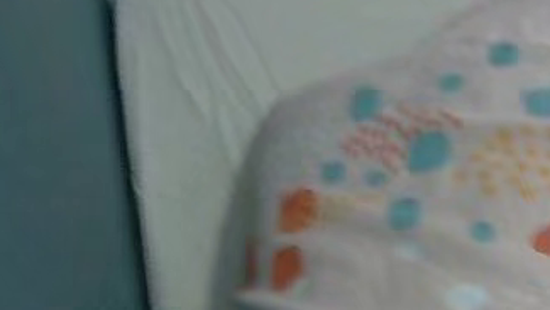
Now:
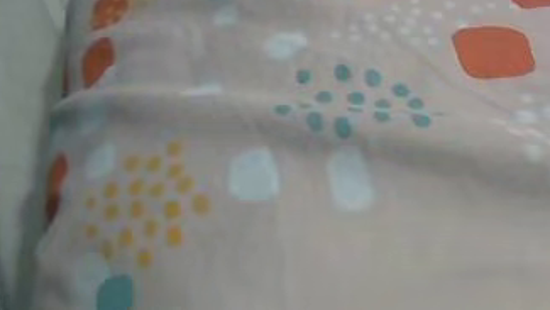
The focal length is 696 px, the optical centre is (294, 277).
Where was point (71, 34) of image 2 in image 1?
[258, 219]
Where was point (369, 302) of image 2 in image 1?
out of view
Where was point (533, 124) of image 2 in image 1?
out of view
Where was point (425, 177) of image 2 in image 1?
out of view
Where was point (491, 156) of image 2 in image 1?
out of view
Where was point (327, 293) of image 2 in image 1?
out of view
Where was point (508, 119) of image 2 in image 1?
out of view
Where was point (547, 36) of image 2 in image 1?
out of view
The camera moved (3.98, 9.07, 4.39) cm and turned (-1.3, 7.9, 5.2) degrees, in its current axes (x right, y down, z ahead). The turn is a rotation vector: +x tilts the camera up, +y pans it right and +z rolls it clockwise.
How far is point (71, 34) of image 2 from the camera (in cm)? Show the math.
Match in image 1: (258, 219)
Lens distortion: small
Without the rotation = (258, 219) rotated by (1.3, -7.9, -5.2) degrees = (154, 210)
Disparity in y = 210 − 34 = 176 px
Pixels from centre = 210 − 277 = -67 px
Depth = (focal length × move down − pixels from centre × move ahead) ÷ disparity = (696 × 9.07 − (-67) × 4.39) ÷ 176 = (6312.72 − (-294.13)) ÷ 176 = 6606.85 ÷ 176 = 37.5 cm
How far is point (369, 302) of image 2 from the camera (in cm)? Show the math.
Match in image 1: out of view, so can't triangulate
Depth ≈ 22.3 cm
